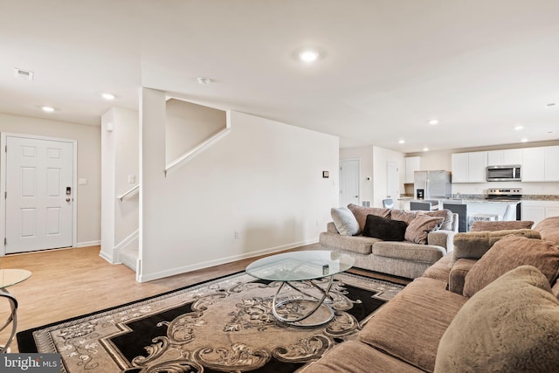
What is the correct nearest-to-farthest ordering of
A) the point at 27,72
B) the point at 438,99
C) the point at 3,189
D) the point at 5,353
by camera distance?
the point at 5,353 < the point at 27,72 < the point at 438,99 < the point at 3,189

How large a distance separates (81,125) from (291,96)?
179 inches

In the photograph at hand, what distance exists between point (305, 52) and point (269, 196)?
2894 mm

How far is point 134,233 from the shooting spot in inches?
182

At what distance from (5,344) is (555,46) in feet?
16.5

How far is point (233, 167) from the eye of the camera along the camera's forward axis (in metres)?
4.54

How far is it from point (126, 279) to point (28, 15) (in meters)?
2.94

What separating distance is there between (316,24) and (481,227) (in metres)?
2.69

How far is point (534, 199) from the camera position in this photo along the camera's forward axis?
732cm

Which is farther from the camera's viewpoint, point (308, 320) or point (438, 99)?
point (438, 99)

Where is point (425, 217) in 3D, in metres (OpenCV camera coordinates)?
(2.04, 0.43, 3.83)

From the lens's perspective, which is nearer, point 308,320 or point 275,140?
point 308,320

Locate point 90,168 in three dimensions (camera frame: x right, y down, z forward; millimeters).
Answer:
(-3909, -379, 5688)

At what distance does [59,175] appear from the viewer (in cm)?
534

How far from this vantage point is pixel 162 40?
93.1 inches

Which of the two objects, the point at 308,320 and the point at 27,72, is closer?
the point at 308,320

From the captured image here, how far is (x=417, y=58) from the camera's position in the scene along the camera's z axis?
8.82ft

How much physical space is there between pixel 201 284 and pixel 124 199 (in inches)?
89.5

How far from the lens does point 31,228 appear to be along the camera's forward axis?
504 centimetres

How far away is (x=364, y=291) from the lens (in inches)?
121

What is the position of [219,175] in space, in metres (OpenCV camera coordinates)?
(-0.95, -0.18, 4.37)

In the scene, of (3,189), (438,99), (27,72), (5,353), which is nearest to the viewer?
(5,353)

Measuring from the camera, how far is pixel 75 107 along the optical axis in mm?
4473
